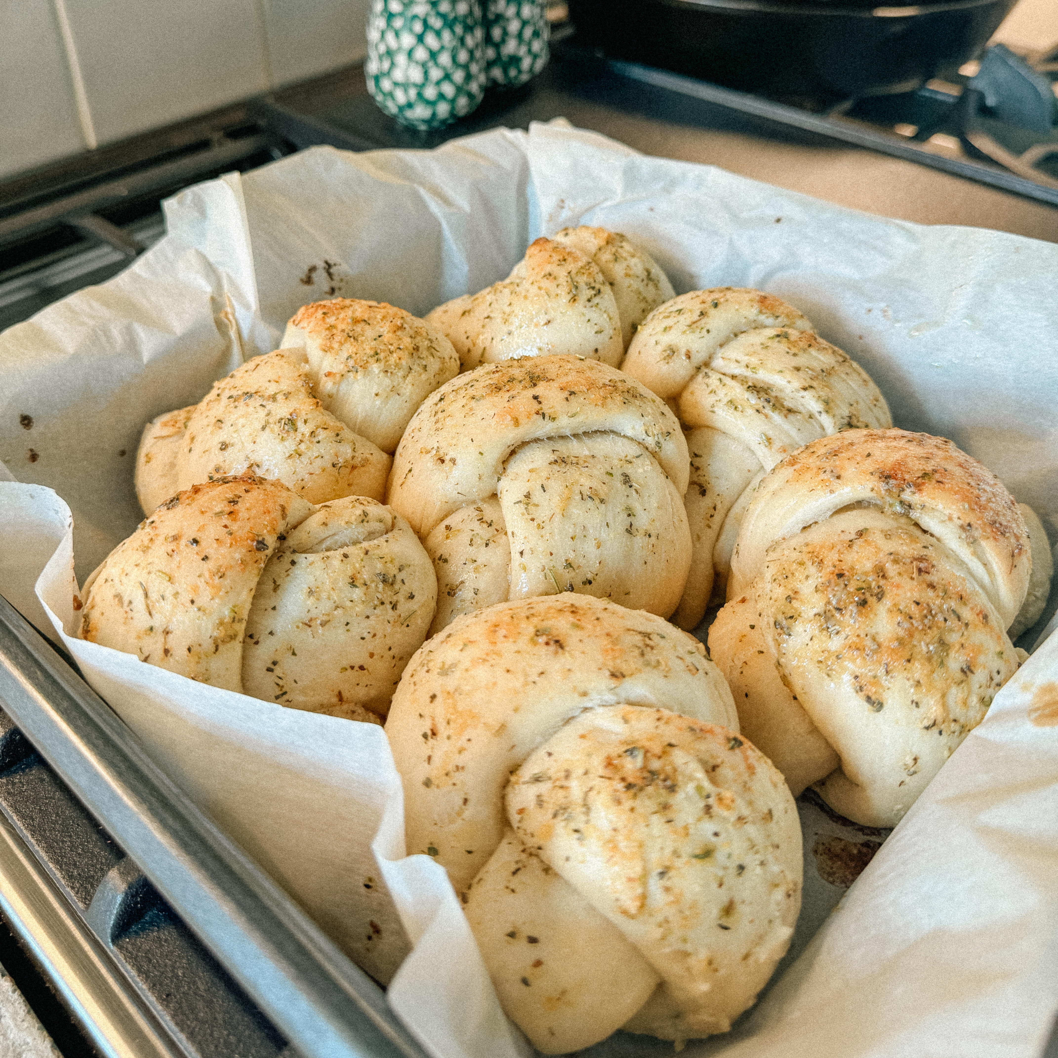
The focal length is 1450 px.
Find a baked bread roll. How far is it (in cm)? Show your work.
Pixel: (599, 820)
Edges: (475, 614), (723, 1029)
Apparent size = √((723 − 475)² + (1029 − 614)²) = 483 px
Real size ≈ 9.3 cm
Distance from the camera = focal length × real size / apparent size = 1450 × 9.3 / 483 = 27.9 cm
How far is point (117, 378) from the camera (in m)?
0.405
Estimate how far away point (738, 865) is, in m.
0.272
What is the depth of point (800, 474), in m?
0.342
